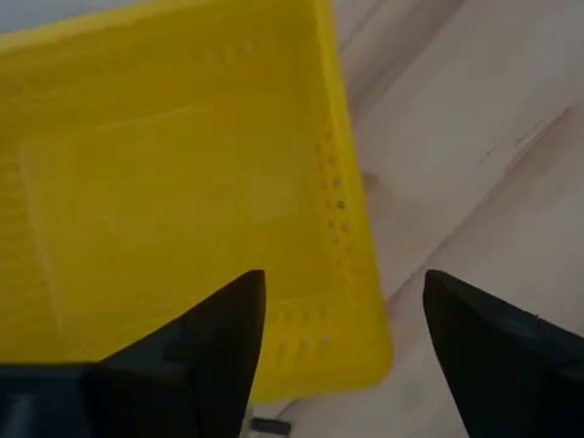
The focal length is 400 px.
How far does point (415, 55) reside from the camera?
0.983 feet

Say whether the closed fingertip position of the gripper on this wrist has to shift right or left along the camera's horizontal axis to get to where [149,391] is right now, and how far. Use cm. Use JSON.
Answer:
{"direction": "left", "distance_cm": 3.3}

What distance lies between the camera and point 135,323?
307mm

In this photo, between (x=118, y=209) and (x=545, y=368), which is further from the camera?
(x=118, y=209)

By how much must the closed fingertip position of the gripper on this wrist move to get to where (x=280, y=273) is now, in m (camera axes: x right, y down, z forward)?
(-0.025, 0.020, 0.183)

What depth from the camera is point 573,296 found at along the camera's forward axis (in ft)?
0.956

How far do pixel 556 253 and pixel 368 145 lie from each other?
0.554 feet

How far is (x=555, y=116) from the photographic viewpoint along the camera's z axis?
0.937 ft

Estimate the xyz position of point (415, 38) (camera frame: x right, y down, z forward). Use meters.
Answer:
(0.095, -0.139, 0.299)

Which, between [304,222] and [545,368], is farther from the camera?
[304,222]

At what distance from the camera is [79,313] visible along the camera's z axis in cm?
31.3

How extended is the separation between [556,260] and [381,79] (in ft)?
0.644

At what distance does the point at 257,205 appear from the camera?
0.290 m

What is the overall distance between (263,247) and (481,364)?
223 millimetres

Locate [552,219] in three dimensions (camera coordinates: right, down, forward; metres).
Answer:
(0.201, 0.000, 0.290)

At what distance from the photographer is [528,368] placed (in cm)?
6.2

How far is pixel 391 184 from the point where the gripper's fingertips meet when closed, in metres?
0.216

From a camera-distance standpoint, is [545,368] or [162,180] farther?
[162,180]

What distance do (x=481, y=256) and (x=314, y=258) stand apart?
13.3 cm

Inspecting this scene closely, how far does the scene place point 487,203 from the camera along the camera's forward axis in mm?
298

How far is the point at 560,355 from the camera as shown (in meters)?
0.060

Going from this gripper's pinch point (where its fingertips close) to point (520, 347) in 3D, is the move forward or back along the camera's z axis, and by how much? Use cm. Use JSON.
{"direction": "back", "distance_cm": 4.4}

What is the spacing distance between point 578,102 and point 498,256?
0.424ft

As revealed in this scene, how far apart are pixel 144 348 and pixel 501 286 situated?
0.997 ft

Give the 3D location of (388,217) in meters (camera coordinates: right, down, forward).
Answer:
(0.077, -0.001, 0.311)
